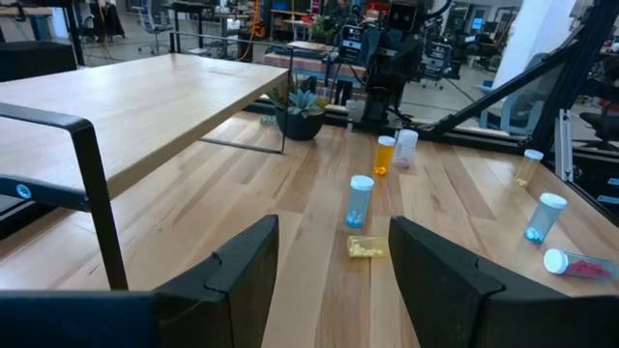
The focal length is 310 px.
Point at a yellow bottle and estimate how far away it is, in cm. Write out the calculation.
Position in the image: (385, 140)
Endpoints: (381, 174), (387, 136)
Size in the image = √((387 - 381)² + (174 - 136)²) = 38 px
Real size ≈ 6.5 cm
Depth = focal length × real size / size in the image = 310 × 6.5 / 38 = 53.0 cm
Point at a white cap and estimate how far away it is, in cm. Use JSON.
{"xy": [555, 257], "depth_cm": 35.0}
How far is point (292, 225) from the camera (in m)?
0.384
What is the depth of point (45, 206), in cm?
35.5
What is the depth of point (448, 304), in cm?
7.1
